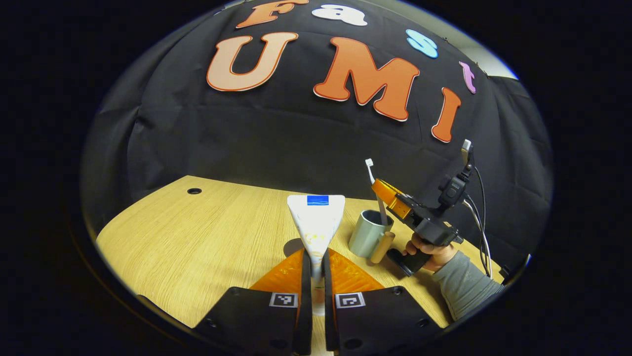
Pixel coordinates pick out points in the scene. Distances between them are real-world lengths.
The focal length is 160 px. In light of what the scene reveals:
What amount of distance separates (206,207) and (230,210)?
0.090 meters

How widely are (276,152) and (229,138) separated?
195mm

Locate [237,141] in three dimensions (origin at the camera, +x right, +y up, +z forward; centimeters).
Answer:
(-29.0, 17.3, 52.1)

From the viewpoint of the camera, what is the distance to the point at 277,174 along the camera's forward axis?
612 mm

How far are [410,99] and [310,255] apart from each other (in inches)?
26.90

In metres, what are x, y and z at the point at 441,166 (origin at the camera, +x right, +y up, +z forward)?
(0.671, 0.097, 0.642)

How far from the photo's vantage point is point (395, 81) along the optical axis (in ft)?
1.378

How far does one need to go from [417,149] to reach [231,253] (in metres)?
0.791

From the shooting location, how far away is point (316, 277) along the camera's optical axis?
97 mm

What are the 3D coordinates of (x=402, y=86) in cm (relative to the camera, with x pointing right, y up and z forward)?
(33.6, 42.0, 43.0)

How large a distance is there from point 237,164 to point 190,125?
0.962 ft

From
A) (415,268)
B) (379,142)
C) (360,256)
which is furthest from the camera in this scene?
(379,142)

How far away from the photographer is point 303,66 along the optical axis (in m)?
0.386

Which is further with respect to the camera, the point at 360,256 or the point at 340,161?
the point at 340,161

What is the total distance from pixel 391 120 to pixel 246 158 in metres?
0.587

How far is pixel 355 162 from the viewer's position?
1.999 ft

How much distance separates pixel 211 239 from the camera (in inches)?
12.00

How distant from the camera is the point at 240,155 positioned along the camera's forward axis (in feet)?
1.817

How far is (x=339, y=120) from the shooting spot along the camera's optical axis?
0.510m

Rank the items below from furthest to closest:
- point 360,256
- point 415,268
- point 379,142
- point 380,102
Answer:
1. point 379,142
2. point 380,102
3. point 360,256
4. point 415,268

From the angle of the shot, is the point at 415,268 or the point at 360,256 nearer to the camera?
the point at 415,268

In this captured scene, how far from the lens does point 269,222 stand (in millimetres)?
443

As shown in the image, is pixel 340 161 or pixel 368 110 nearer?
pixel 368 110
